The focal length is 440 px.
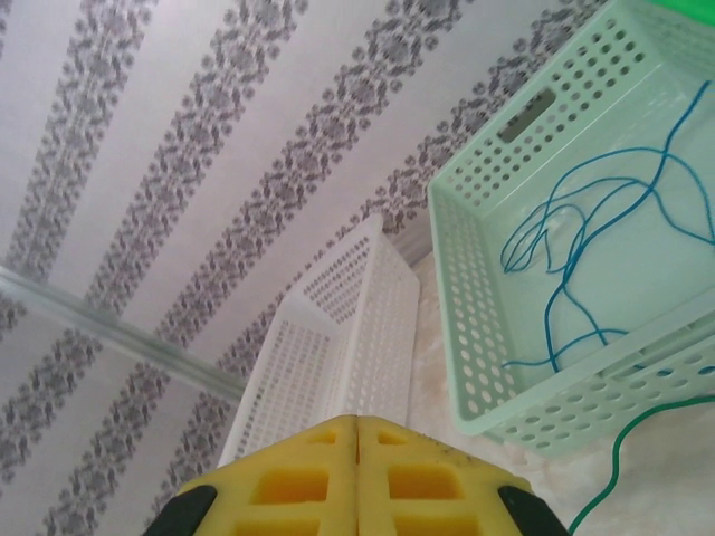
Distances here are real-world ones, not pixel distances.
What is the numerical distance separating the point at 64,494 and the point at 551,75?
847 mm

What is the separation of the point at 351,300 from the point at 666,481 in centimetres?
45.6

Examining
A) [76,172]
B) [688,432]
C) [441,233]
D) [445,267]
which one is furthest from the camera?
[76,172]

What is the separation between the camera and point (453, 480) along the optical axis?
0.226ft

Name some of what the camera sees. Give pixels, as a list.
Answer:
- cable (616, 456)

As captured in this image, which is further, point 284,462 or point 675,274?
point 675,274

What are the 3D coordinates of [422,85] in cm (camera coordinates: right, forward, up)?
(7.6, 51.3, 22.0)

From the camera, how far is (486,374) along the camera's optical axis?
0.32 m

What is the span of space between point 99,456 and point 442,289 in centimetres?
65.6

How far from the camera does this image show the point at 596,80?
1.409ft

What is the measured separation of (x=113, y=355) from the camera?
2.657 ft

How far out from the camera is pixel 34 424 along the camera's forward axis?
67.3cm

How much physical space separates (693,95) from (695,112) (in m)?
0.02

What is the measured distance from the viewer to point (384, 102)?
0.53 metres

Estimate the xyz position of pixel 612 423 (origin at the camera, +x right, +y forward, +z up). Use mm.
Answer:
(156, 266, -92)

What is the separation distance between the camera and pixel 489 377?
0.32 m

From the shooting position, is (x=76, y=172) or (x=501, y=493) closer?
(x=501, y=493)

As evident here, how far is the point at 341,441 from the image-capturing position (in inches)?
3.07
